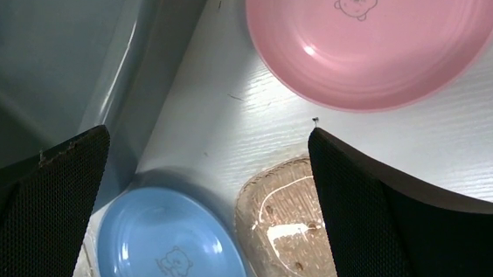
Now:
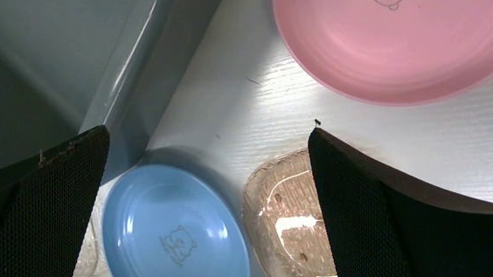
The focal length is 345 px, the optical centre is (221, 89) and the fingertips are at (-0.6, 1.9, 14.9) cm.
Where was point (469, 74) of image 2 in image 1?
[438, 77]
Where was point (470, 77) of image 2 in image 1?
[440, 79]
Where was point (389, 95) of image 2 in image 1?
[366, 102]
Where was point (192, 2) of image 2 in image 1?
[170, 24]
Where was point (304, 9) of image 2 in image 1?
[278, 24]
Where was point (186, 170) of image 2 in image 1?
[177, 190]
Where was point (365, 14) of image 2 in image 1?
[336, 26]
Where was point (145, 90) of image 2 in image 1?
[130, 114]
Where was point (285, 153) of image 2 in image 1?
[272, 165]
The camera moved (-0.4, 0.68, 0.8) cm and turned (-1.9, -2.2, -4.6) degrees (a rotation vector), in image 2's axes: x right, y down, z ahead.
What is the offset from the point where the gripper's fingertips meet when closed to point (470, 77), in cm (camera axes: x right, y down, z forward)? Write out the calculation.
Match in image 1: (440, 79)
Lens distortion: small, but the parallax is too slight for a reliable depth
Estimated depth: about 25.2 cm
Right of the camera: about 18.5 cm
Down from the camera: about -0.9 cm
Offset = (right, down, depth) - fingertips = (18.5, -0.9, 25.2) - (-0.6, 1.9, 14.9) = (19.1, -2.8, 10.3) cm
Is that point where the fingertips would close? no
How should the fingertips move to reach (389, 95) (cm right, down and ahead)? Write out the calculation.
Match in image 1: (366, 102)
Lens distortion: small
Without the rotation = (366, 102) rotated by (1.9, 2.2, 4.6) degrees = (381, 103)
Disparity in x = 381 - 389 = -8 px, too small to triangulate
Estimated depth: about 28.0 cm
Right of the camera: about 13.8 cm
Down from the camera: about 0.5 cm
Offset = (right, down, depth) - fingertips = (13.8, 0.5, 28.0) - (-0.6, 1.9, 14.9) = (14.4, -1.4, 13.1) cm
Is that point where the fingertips would close? no
